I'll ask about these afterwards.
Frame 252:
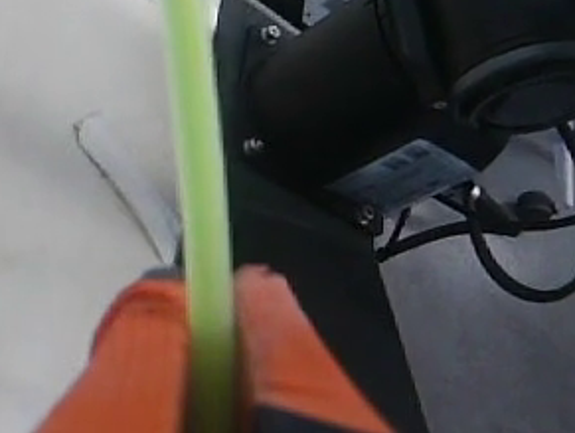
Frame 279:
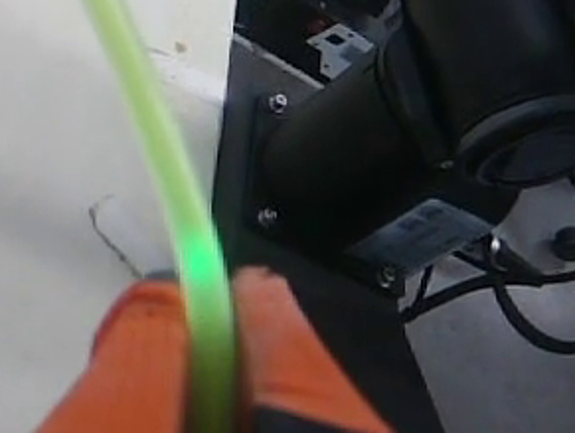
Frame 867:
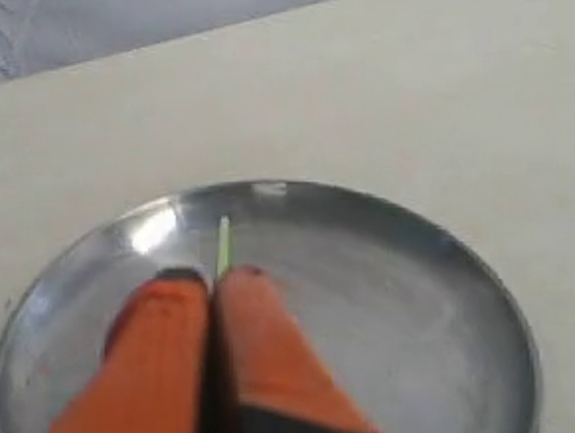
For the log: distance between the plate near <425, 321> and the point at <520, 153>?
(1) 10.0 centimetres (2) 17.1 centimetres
2
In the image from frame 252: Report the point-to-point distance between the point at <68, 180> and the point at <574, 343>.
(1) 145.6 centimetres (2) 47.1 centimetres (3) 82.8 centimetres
1
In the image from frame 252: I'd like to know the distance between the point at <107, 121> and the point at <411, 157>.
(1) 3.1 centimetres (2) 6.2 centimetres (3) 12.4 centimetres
3
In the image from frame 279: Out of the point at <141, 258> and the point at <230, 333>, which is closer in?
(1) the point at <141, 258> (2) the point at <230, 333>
2
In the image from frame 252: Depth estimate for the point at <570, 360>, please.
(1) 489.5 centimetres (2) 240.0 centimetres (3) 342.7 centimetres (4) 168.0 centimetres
4
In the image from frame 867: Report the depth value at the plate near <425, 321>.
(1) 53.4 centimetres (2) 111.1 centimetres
1
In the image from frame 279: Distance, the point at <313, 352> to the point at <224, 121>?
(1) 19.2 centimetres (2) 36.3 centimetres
2
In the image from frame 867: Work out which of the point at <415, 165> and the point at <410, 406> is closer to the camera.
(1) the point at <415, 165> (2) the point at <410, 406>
2
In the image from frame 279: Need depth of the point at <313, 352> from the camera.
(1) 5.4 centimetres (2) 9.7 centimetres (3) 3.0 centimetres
2
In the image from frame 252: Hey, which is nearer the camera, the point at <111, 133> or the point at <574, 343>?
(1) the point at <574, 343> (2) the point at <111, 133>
2
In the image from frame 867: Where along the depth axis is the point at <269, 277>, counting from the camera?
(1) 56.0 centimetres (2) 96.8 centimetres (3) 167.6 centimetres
1
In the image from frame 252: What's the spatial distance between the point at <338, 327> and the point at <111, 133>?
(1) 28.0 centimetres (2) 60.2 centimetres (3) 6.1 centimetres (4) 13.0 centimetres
4
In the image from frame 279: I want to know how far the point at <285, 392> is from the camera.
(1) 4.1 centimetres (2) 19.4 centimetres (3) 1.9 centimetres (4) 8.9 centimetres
4
